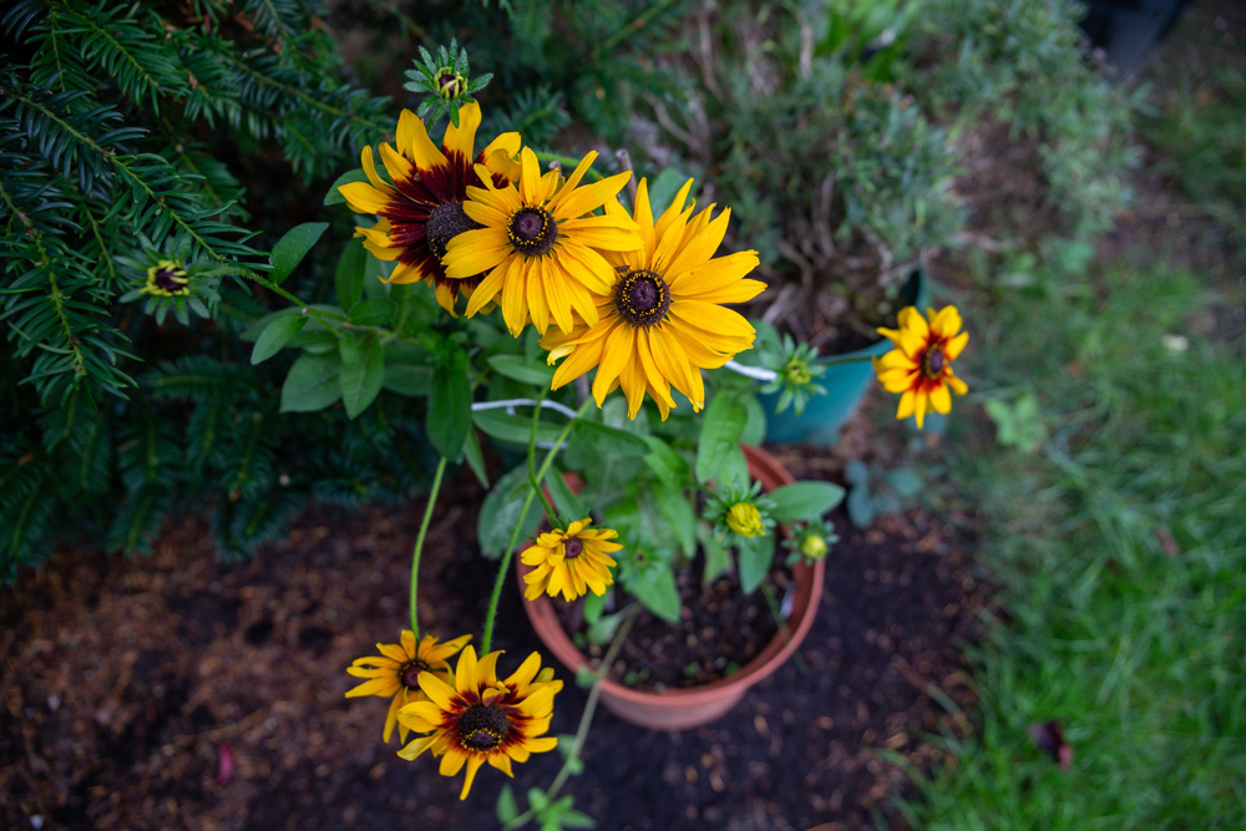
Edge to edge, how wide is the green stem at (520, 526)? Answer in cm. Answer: 0.4 cm
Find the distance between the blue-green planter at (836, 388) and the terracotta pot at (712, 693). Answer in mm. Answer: 306 mm
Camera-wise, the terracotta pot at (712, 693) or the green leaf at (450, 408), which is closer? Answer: the green leaf
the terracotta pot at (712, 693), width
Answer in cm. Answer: 21.7 cm
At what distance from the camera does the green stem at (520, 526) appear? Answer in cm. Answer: 49.4 cm
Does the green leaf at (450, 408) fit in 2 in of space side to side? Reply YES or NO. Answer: YES
